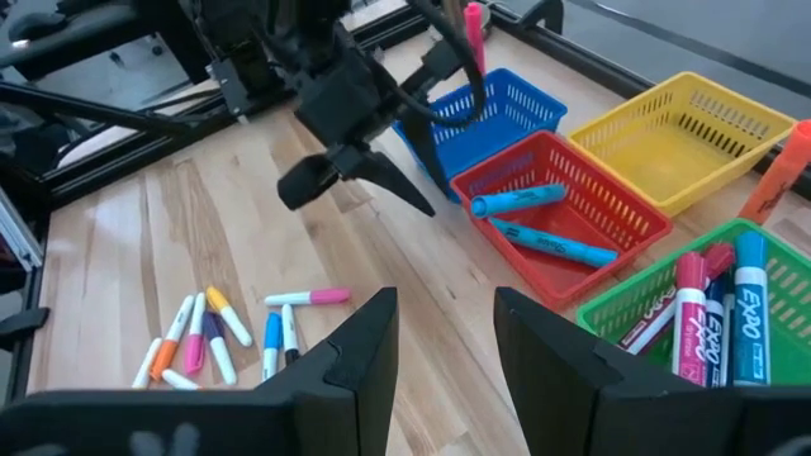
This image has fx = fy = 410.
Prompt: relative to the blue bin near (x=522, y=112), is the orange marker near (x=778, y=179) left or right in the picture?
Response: Right

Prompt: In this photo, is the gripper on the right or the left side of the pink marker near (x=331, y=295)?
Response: Right

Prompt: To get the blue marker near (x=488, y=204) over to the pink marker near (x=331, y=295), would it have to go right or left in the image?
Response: Left

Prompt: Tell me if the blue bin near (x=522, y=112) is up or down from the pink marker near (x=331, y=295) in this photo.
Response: Up

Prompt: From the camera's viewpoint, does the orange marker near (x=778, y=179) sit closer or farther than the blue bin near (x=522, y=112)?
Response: Closer

